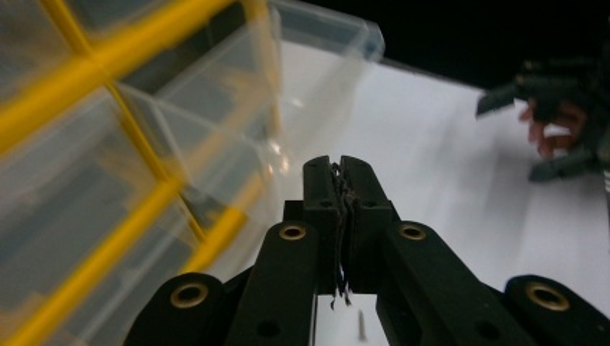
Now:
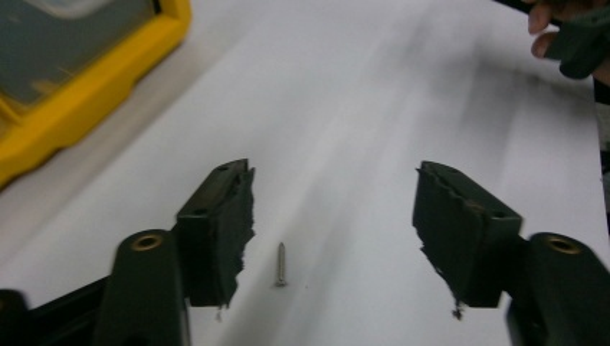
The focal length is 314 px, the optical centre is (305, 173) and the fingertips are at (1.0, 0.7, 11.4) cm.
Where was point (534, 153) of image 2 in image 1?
[548, 232]
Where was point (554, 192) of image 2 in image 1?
[566, 264]
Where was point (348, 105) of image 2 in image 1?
[397, 202]
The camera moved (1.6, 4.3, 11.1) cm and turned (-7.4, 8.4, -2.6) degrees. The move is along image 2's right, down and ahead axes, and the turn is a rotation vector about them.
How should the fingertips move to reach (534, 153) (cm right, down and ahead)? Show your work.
Match in image 1: (548, 232)
Lens distortion: small
Without the rotation = (548, 232) rotated by (7.4, -8.4, 2.6) degrees = (477, 196)
Disparity in x = 477 − 534 = -57 px
Pixels from centre = 477 − 305 = 172 px
Depth = (focal length × move right − pixels from centre × move ahead) ÷ disparity = (314 × 1.6 − 172 × 11.1) ÷ (-57) = (502.4 − 1909.2) ÷ (-57) = -1406.8 ÷ (-57) = 24.7 cm
Right of the camera ≈ 18.3 cm
Down from the camera ≈ -1.6 cm
From the fingertips = (right, down, depth) − fingertips = (18.3, -1.6, 24.7) − (1.0, 0.7, 11.4) = (17.3, -2.3, 13.3) cm
If I closed now, would that point be between the fingertips? no
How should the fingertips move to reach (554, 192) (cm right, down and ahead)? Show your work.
Match in image 1: (566, 264)
Lens distortion: small
Without the rotation = (566, 264) rotated by (7.4, -8.4, 2.6) degrees = (487, 224)
Disparity in x = 487 − 554 = -67 px
Pixels from centre = 487 − 305 = 182 px
Depth = (focal length × move right − pixels from centre × move ahead) ÷ disparity = (314 × 1.6 − 182 × 11.1) ÷ (-67) = (502.4 − 2020.2) ÷ (-67) = -1517.8 ÷ (-67) = 22.7 cm
Right of the camera ≈ 18.3 cm
Down from the camera ≈ 1.4 cm
From the fingertips = (right, down, depth) − fingertips = (18.3, 1.4, 22.7) − (1.0, 0.7, 11.4) = (17.3, 0.7, 11.3) cm
If I closed now, would that point be between the fingertips? no
